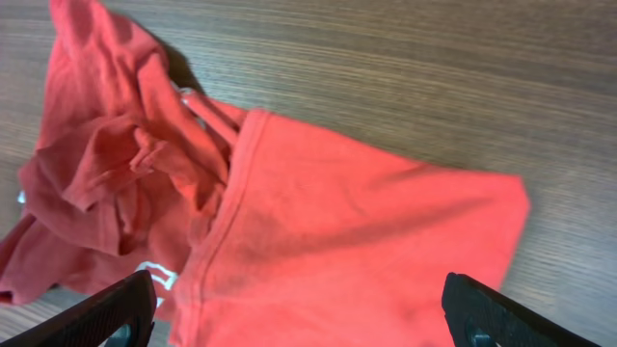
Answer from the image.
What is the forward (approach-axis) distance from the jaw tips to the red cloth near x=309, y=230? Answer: 4.9 in ahead.
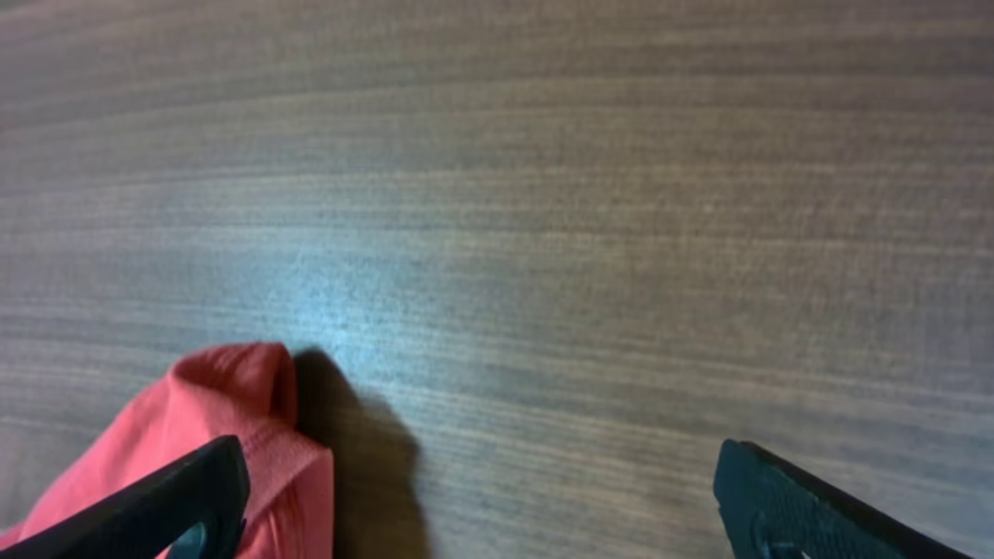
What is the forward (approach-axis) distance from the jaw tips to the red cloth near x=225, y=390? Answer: 3.5 in ahead.
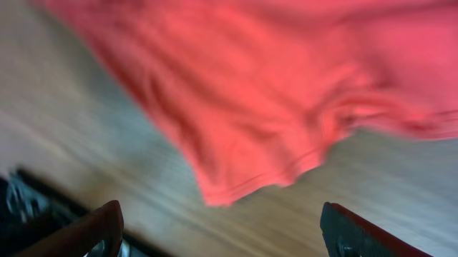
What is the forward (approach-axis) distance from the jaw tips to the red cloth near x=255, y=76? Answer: 5.9 in ahead.
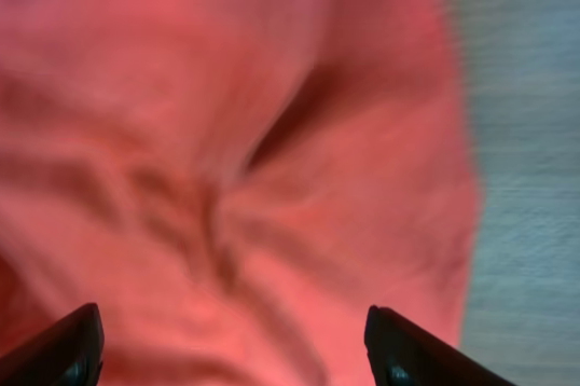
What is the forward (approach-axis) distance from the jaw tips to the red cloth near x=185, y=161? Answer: 2.2 in ahead.
